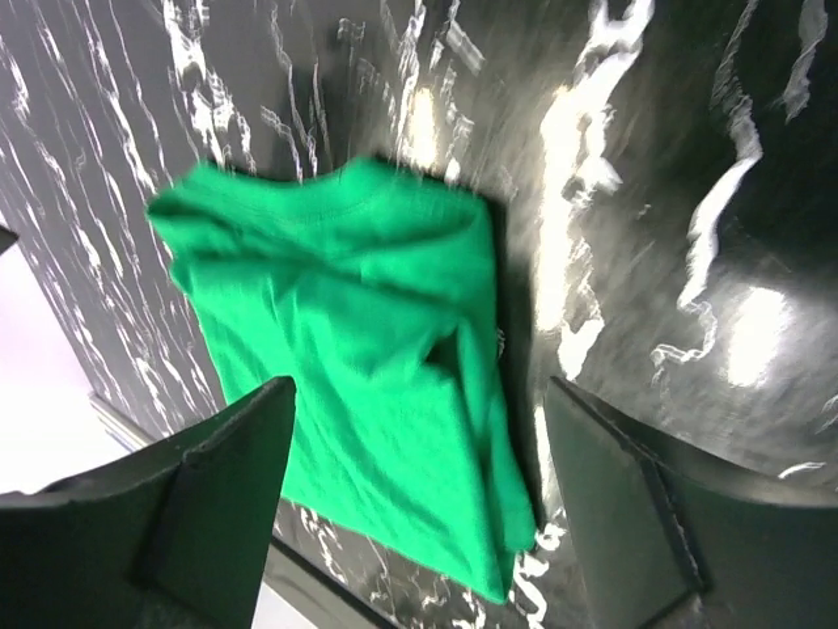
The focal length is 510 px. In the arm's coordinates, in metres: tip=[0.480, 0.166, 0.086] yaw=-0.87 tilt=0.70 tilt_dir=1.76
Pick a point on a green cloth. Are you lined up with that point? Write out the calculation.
Green cloth: at (347, 282)
Spot straight below the gripper: (535, 286)
Gap right in the picture ≈ -0.085 m
Gap up in the picture ≈ -0.015 m
Picture right, in the arm's axes = (cos(yaw), sin(yaw)) = (cos(-0.87), sin(-0.87)) = (0.645, -0.764)
Picture up, in the arm's axes = (-sin(yaw), cos(yaw)) = (0.764, 0.645)
Move = gap right × picture right + gap up × picture up = -0.085 × (0.645, -0.764) + (-0.015) × (0.764, 0.645) = (-0.066, 0.055) m
Target = tip + move = (0.480, 0.166) + (-0.066, 0.055) = (0.414, 0.221) m
Length of the move = √((-0.066)² + 0.055²) = 0.086 m
Lined up (within 0.02 m)? 0.086 ≥ 0.02, so no
